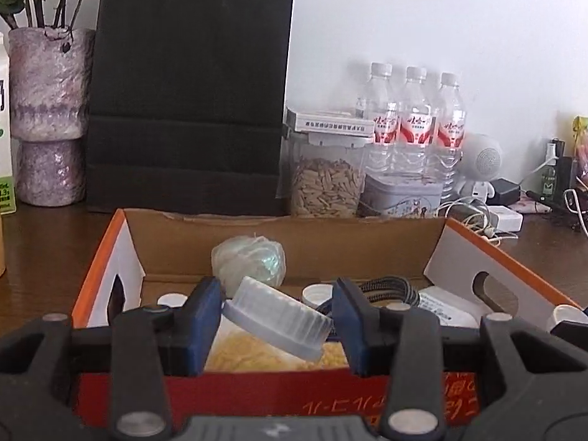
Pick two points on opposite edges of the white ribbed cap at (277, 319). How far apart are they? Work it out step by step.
Real span ≈ 1.7 cm
Edge pixels: (265, 343), (289, 296)
Apparent span = √((289 - 265)² + (343 - 296)²) = 53 px
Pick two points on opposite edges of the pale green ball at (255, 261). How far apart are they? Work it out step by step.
Real span ≈ 6.5 cm
Edge pixels: (211, 271), (285, 256)
Apparent span = √((285 - 211)² + (271 - 256)²) = 76 px
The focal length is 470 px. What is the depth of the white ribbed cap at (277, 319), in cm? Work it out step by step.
Depth = focal length · real span / apparent span = 470 · 1.7 / 53 = 15.1 cm
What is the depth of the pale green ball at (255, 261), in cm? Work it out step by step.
Depth = focal length · real span / apparent span = 470 · 6.5 / 76 = 40.2 cm
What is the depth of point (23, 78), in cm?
52.8
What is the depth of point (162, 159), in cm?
59.6
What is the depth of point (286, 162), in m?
0.660
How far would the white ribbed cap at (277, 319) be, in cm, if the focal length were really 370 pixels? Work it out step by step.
Depth = focal length · real span / apparent span = 370 · 1.7 / 53 = 11.9 cm
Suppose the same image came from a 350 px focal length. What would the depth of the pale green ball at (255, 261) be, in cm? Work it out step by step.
Depth = focal length · real span / apparent span = 350 · 6.5 / 76 = 29.9 cm
